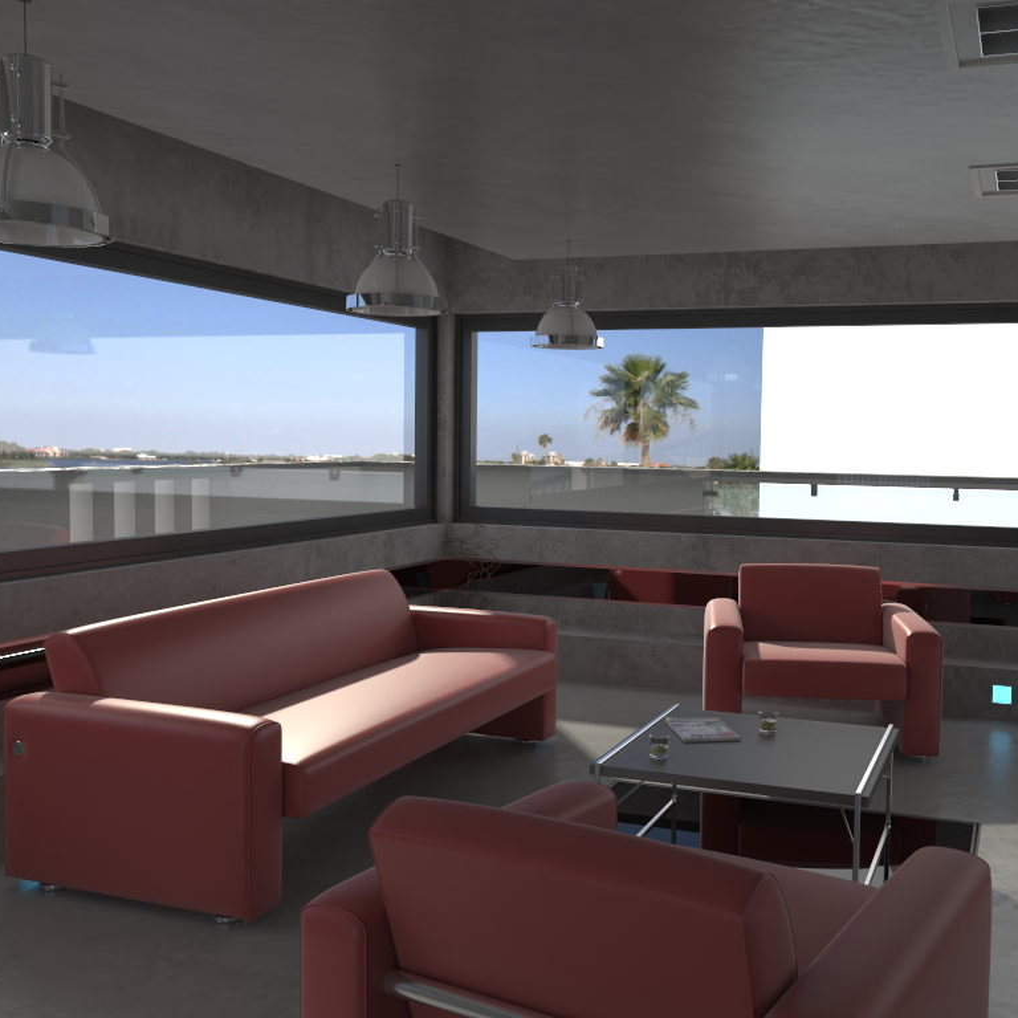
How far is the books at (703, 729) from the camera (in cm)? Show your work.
Endpoints: (666, 718), (740, 738)
Real span ≈ 30.9 cm
Apparent span = √((740 - 666)² + (738 - 718)²) = 77 px
Focal length ≈ 1180 px
Distance from the camera = focal length × real span / apparent span = 1180 × 30.9 / 77 = 473.5 cm
